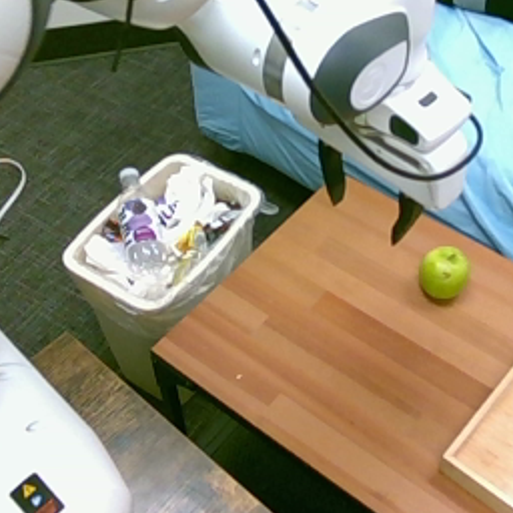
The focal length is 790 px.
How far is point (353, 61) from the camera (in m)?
0.59
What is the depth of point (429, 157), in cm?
71.1
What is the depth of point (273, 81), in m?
0.63
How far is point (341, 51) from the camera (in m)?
0.59
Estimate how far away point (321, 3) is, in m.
0.60
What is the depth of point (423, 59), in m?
0.70
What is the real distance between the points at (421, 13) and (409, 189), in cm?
19.1
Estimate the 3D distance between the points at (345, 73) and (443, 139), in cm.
15.9
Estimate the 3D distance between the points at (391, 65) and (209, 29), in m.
0.15
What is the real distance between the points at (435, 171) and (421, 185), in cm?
3.7
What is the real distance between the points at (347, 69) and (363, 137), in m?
0.19
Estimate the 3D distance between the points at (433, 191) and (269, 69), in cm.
21.5
